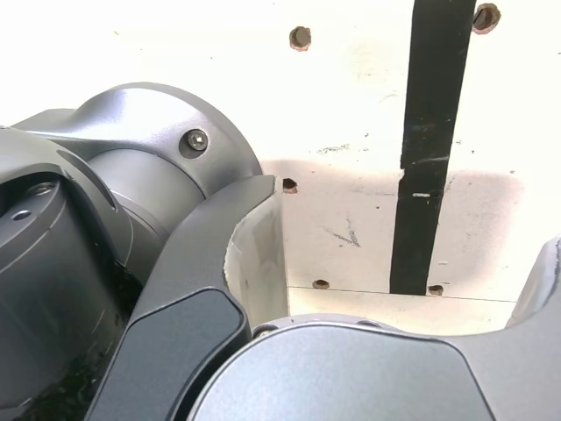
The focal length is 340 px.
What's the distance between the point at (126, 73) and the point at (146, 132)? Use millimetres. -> 31 mm.
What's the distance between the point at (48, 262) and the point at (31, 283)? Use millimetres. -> 6 mm.
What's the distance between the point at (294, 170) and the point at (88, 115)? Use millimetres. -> 95 mm.
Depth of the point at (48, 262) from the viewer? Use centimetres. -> 8.0 cm.
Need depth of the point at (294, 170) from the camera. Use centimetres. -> 16.5 cm.
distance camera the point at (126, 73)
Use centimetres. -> 15.1 cm.
